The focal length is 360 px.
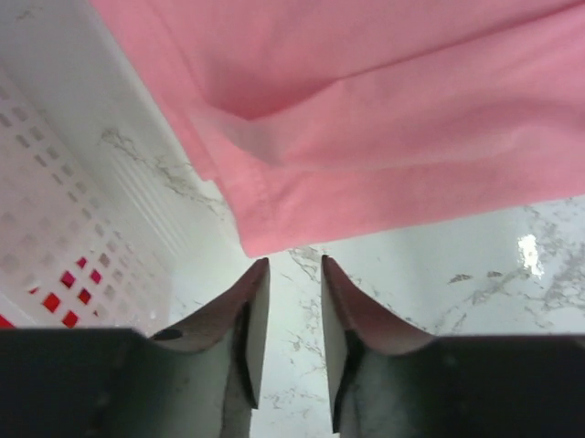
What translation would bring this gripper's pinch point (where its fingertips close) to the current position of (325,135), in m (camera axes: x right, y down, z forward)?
(0.016, -0.061, 0.031)

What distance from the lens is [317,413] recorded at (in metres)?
0.337

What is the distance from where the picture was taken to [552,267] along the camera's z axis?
213 mm

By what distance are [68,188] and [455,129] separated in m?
0.192

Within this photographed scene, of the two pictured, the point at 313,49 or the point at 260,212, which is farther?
the point at 260,212

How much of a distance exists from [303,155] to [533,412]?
0.167 meters

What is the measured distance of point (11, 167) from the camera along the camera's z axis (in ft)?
0.480

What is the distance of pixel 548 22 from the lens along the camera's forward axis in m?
0.144

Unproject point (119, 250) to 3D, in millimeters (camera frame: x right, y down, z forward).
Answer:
(-97, 16, 194)

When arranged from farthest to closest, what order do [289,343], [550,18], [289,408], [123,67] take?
[289,408] → [289,343] → [123,67] → [550,18]

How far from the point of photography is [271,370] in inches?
11.95

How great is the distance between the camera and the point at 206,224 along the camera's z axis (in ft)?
0.724

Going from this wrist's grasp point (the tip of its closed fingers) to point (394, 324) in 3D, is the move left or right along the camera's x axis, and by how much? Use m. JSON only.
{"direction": "right", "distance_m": 0.024}

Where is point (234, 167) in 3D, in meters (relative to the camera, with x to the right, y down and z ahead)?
(-0.034, -0.029, 0.194)

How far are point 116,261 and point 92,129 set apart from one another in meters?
0.072

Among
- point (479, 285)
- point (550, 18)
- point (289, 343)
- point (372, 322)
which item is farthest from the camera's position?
point (289, 343)

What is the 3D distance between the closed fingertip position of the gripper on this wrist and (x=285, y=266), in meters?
0.086

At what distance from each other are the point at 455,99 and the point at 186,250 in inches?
7.05

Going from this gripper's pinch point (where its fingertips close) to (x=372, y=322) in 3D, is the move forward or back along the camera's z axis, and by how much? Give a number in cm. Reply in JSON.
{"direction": "back", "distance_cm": 6.7}

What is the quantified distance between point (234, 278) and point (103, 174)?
0.340ft

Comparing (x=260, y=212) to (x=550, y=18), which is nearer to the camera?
(x=550, y=18)

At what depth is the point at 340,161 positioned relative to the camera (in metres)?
0.188

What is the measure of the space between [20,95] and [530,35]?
233 mm

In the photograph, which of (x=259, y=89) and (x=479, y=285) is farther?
(x=479, y=285)

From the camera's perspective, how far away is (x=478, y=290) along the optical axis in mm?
230

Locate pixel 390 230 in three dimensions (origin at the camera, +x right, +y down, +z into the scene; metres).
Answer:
(0.055, 0.006, 0.210)

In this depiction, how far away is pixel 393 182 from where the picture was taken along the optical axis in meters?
0.192
